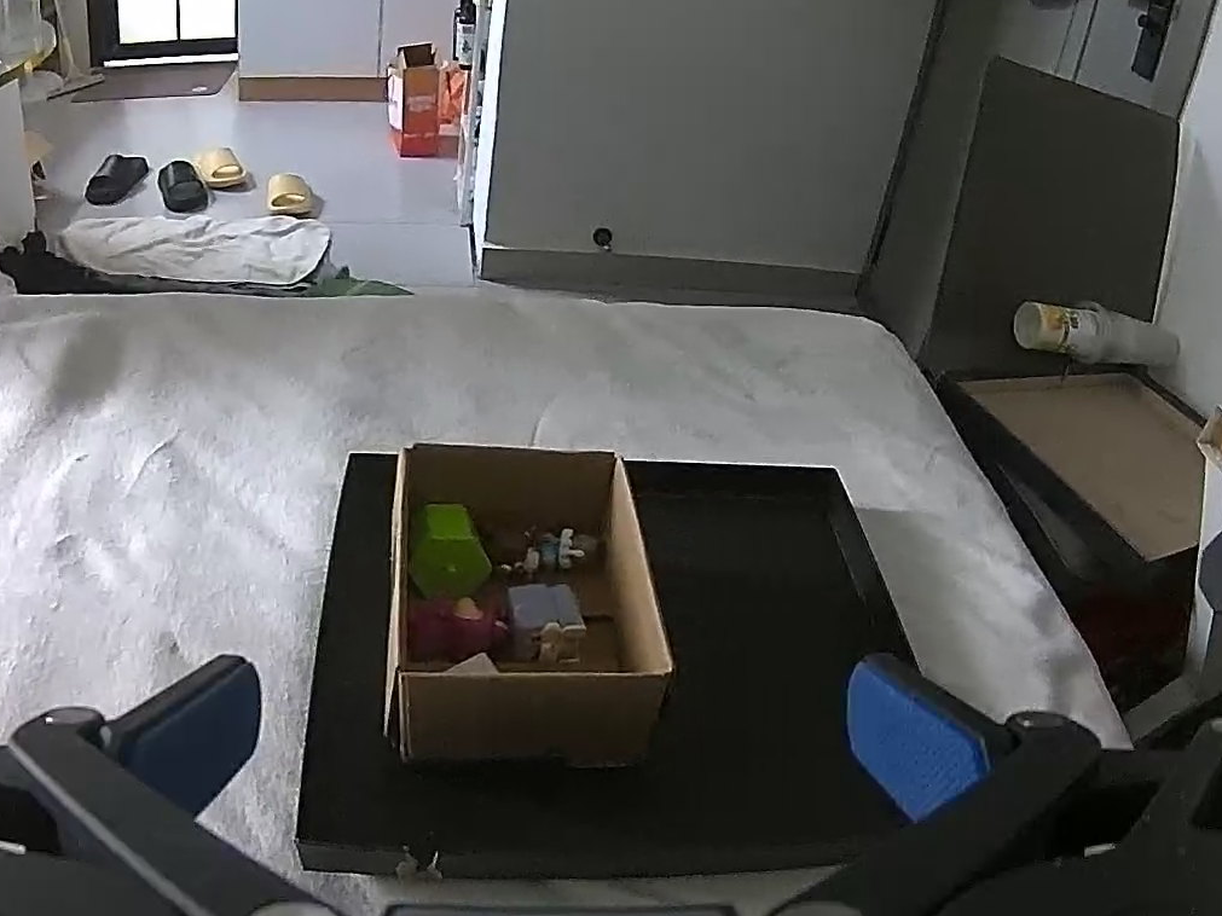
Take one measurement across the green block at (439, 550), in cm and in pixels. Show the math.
Actual size ≈ 5.1 cm
Edges: (409, 549), (486, 552)
Size in the image = √((486 - 409)² + (552 - 549)²) = 77 px
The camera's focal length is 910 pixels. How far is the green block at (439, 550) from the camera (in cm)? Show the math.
Depth = focal length × actual size / size in the image = 910 × 5.1 / 77 = 60.3 cm
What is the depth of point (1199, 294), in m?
1.019
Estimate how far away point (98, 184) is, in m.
2.040
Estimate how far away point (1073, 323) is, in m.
1.016
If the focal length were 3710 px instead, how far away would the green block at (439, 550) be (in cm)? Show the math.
Depth = focal length × actual size / size in the image = 3710 × 5.1 / 77 = 245.7 cm
